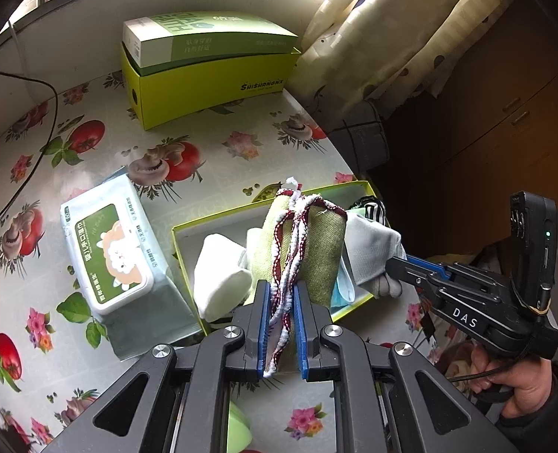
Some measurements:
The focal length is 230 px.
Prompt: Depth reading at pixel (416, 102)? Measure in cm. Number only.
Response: 68.5

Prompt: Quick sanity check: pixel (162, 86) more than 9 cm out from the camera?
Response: yes

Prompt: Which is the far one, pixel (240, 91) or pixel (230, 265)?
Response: pixel (240, 91)

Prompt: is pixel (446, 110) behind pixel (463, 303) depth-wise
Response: yes

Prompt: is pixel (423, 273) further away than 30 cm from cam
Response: no

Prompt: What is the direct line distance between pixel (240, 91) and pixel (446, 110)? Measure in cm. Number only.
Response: 78.6

